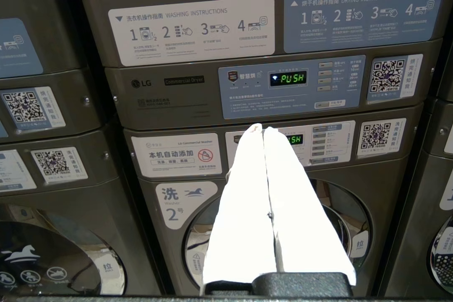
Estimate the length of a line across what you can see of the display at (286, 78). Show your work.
Actual size ≈ 6.9 cm
Endpoints: (270, 80), (306, 77)
Size in the image = √((306 - 270)² + (80 - 77)²) = 36 px
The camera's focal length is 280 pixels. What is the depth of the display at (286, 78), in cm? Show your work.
Depth = focal length · actual size / size in the image = 280 · 6.9 / 36 = 53.7 cm
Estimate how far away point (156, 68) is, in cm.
50.5
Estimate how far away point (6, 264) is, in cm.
77.0
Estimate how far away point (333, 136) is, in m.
0.59
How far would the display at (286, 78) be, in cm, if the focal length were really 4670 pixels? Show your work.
Depth = focal length · actual size / size in the image = 4670 · 6.9 / 36 = 895.1 cm
